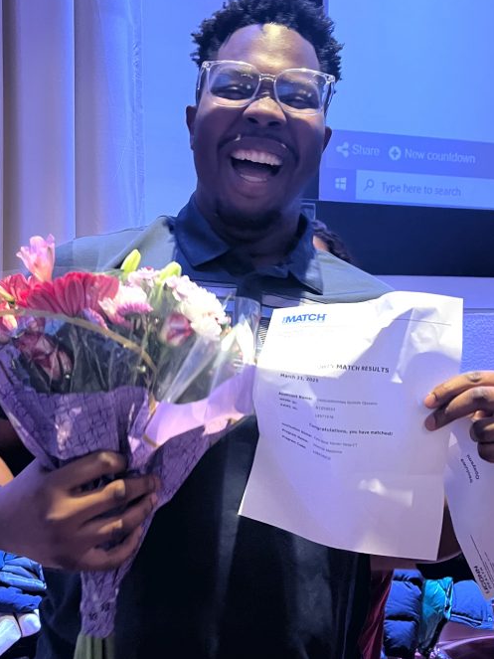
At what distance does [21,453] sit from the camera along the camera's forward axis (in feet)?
2.88

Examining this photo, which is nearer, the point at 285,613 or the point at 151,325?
the point at 151,325

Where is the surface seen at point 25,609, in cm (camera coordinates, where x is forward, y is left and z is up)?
(158, 54, -68)

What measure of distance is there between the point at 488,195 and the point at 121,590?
2113 mm

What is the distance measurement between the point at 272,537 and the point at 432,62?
2016mm

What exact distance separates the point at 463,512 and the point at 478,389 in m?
0.14

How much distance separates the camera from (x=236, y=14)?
3.65 feet

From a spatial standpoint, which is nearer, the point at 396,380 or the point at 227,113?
the point at 396,380

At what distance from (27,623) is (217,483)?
1033mm

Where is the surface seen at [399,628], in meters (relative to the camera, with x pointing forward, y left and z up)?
(2.02, -0.47, -0.92)

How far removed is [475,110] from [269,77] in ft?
5.40

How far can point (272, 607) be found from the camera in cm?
80

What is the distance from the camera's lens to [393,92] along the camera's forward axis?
7.58 ft

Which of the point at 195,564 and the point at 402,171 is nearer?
the point at 195,564

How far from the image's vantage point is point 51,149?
1.98m

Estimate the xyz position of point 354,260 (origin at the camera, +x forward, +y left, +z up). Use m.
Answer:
(2.22, -0.36, 0.23)

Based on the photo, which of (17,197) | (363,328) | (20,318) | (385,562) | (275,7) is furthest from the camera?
(17,197)

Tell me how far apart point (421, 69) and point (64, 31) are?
1.20m

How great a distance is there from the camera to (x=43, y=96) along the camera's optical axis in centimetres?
196

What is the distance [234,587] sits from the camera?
792 mm

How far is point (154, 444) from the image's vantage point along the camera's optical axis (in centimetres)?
63

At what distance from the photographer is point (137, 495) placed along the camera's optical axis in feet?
2.14

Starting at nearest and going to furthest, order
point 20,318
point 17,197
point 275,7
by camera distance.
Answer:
1. point 20,318
2. point 275,7
3. point 17,197
